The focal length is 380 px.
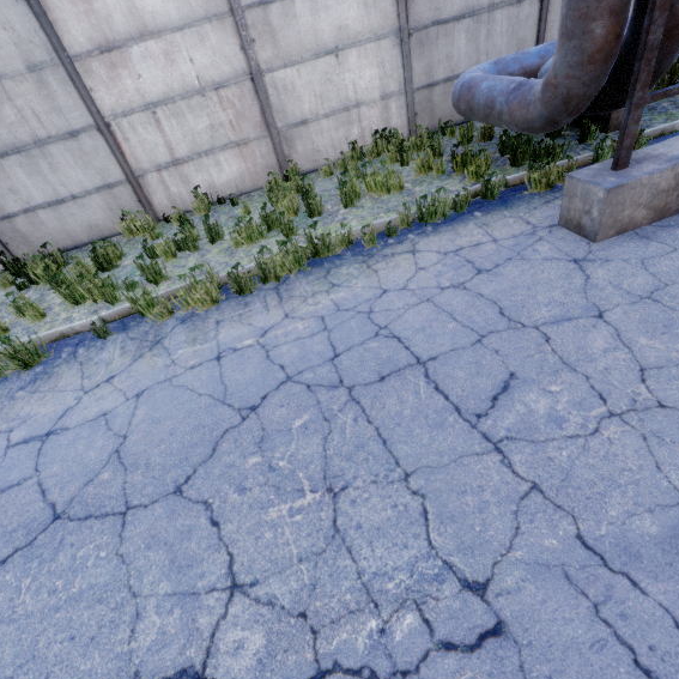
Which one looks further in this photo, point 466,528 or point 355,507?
point 355,507

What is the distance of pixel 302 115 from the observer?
7750 millimetres

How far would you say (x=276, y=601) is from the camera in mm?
2154

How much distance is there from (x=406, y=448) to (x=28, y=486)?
3232mm

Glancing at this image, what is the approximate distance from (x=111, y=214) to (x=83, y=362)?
4550mm

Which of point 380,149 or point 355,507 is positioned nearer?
point 355,507

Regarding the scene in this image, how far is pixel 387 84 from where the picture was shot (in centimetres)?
783

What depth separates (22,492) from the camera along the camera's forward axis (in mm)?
3225

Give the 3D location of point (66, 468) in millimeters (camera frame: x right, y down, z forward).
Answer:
(-2380, 1135, 3322)

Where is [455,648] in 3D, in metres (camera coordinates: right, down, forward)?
(0.57, 1.51, 1.82)

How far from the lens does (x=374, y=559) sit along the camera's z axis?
2209 millimetres

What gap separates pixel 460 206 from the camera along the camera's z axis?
210 inches

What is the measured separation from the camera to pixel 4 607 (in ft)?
8.16

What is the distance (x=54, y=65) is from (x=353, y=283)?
640cm

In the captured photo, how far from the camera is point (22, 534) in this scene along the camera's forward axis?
2899 millimetres

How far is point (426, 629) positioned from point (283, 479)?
129 cm

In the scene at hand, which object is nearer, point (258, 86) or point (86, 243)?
point (258, 86)

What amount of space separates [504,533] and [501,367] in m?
1.35

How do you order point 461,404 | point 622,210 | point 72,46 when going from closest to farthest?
1. point 461,404
2. point 622,210
3. point 72,46

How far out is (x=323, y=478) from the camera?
2.69 m

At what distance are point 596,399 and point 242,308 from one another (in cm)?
372

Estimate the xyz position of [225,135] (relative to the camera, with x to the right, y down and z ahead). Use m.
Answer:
(-2.21, -3.95, 7.60)

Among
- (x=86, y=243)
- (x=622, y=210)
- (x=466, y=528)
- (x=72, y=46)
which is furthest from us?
(x=86, y=243)
